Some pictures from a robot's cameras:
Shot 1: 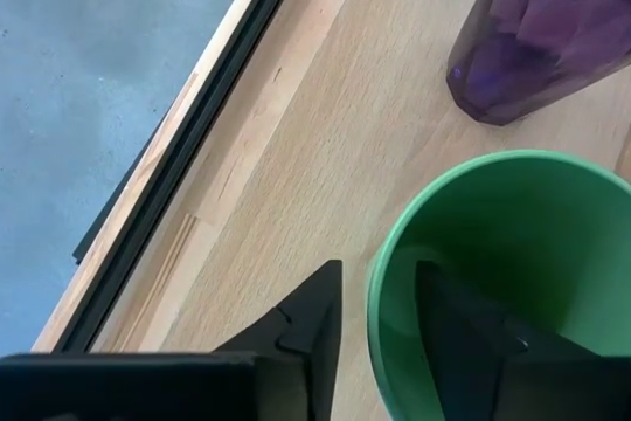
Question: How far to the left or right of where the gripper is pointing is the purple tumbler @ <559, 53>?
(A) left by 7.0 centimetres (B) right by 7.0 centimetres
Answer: (B)

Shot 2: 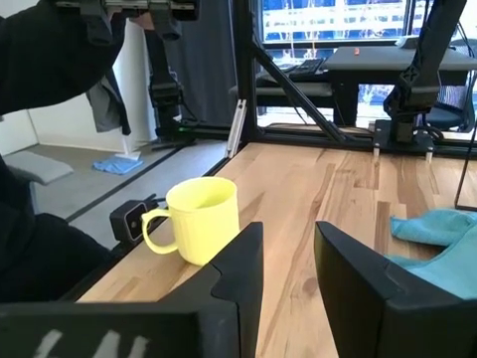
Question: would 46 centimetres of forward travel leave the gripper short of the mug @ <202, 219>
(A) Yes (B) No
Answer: (B)

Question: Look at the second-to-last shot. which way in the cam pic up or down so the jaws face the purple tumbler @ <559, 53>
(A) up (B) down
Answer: (A)

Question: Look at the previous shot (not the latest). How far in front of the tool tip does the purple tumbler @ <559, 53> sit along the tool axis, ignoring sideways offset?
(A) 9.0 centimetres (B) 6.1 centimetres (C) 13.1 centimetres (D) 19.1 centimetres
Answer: (B)

